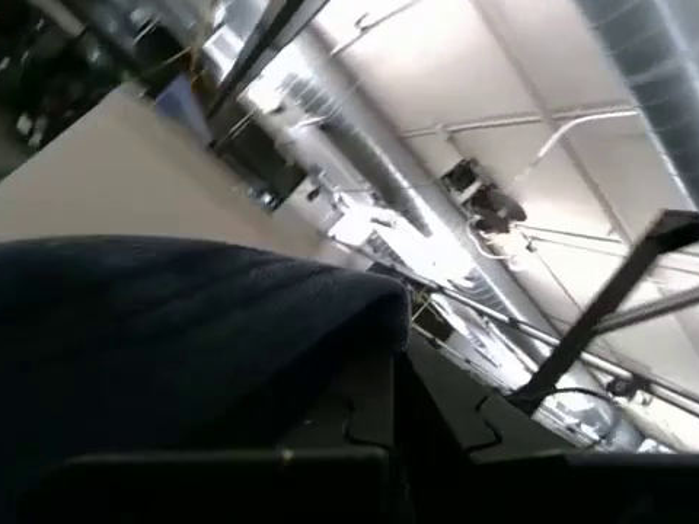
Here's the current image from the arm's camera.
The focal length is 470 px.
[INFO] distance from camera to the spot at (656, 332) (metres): 3.84
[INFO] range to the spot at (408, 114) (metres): 4.23
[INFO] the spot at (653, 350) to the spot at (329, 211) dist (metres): 3.42
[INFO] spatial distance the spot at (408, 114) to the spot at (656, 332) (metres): 2.77
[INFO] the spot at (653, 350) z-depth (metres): 4.03
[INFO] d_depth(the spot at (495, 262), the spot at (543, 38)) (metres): 2.38
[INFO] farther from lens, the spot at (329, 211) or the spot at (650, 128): spot at (329, 211)
